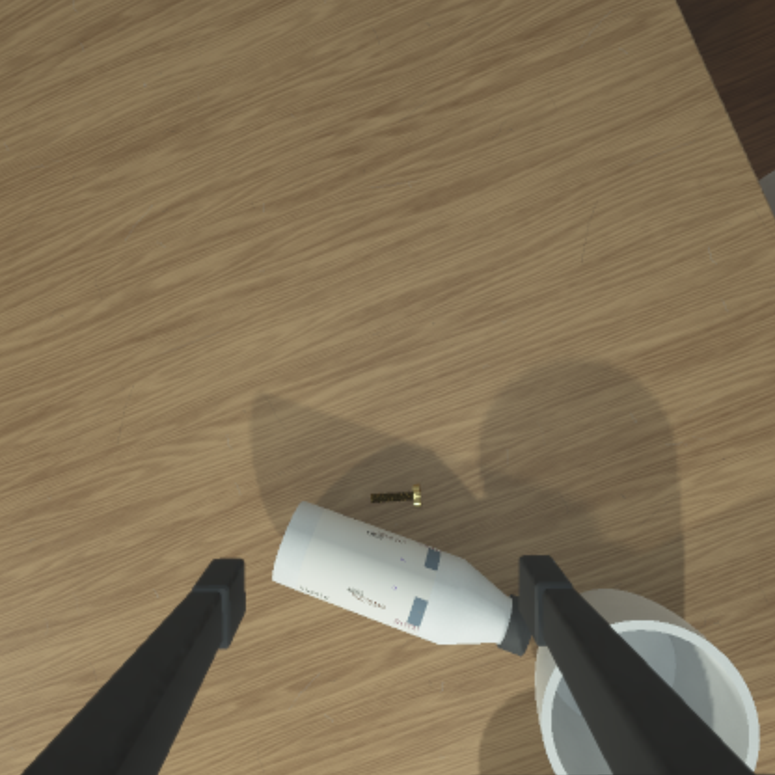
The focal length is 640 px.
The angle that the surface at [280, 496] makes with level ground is 0 degrees.
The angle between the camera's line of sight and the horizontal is 84 degrees.
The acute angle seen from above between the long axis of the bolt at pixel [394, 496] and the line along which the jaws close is 4 degrees.
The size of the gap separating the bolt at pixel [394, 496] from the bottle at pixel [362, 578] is 1.3 centimetres.
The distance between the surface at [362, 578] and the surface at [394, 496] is 5.6 centimetres.
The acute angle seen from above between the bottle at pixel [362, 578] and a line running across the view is 18 degrees.
